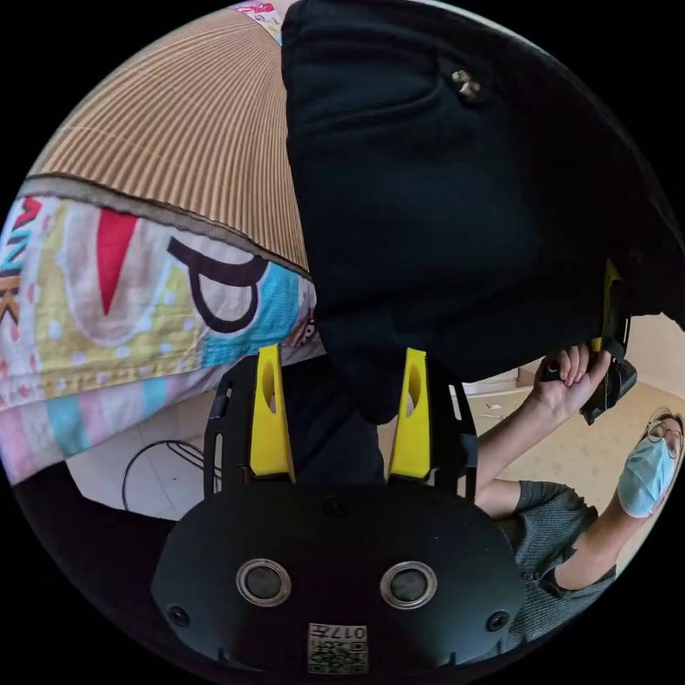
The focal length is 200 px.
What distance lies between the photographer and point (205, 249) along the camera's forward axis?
0.116 m
